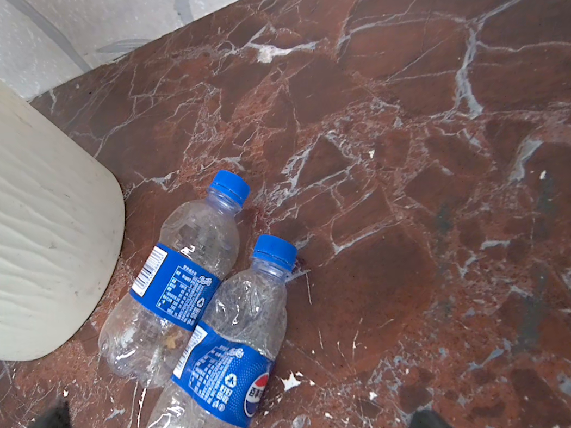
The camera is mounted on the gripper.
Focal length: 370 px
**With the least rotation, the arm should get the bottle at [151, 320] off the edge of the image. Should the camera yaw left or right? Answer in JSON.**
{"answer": "right"}

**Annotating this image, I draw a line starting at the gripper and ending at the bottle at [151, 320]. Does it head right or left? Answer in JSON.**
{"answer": "left"}

